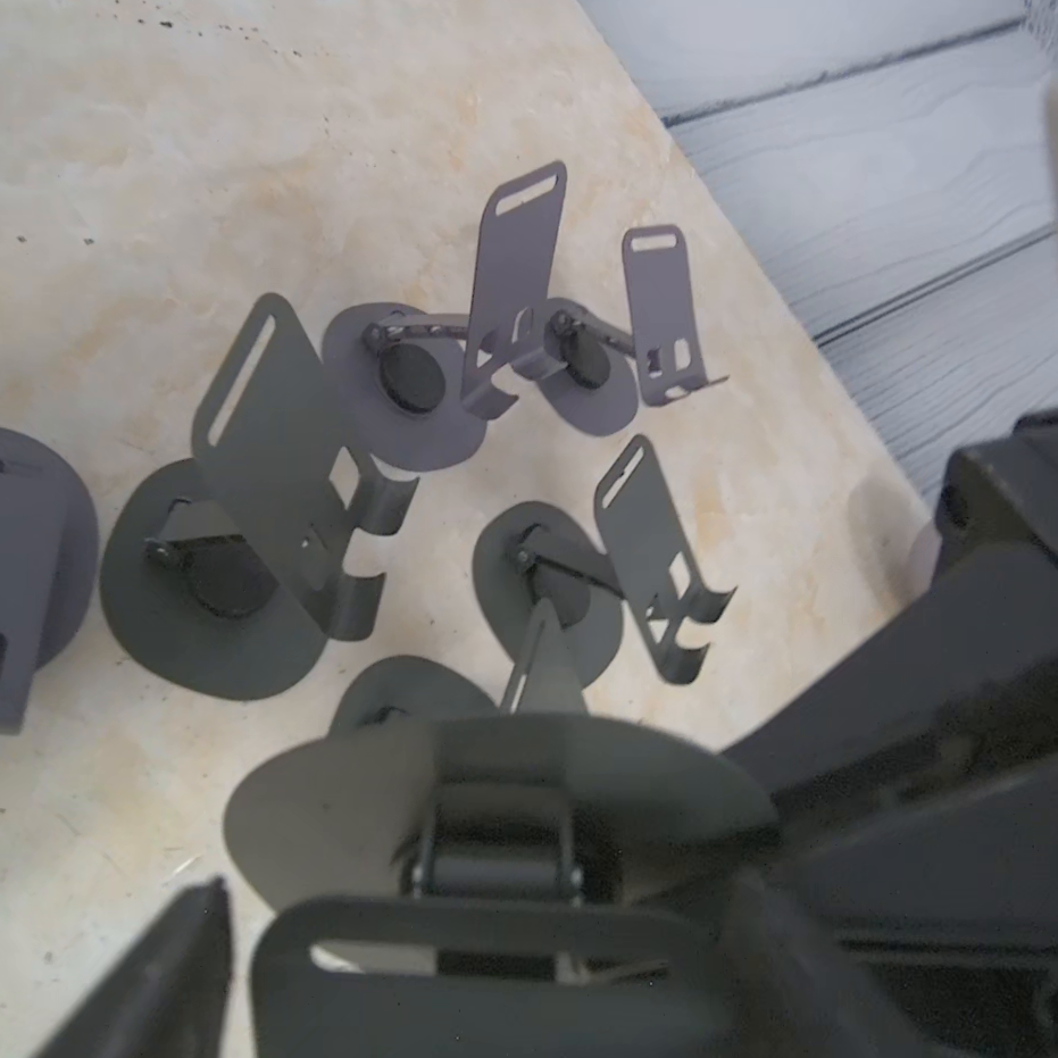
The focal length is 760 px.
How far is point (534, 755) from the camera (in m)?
0.090
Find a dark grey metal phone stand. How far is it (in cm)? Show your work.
Location: (231, 593)
Opposite edges: (174, 681), (346, 415)
Size in the image = sqrt((346 - 174)**2 + (681 - 415)**2) = 317 px
True size ~ 10.1 cm
Depth = focal length * true size / size in the image = 760 * 10.1 / 317 = 24.2 cm
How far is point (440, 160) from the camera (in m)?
0.442
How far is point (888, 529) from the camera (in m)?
0.564
